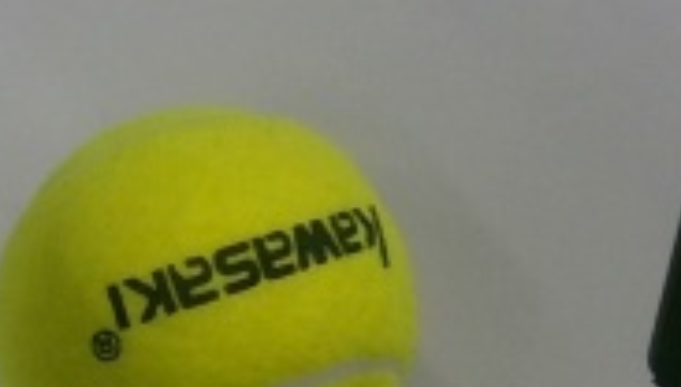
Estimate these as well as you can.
Locate the yellow tennis ball with one point. Don't guess: give "n/a" if it isn't shown.
=> x=206, y=318
Is the gap between the camera and the spot at pixel x=400, y=228 smaller than 20cm?
=> Yes.
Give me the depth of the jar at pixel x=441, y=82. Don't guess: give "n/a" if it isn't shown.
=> n/a
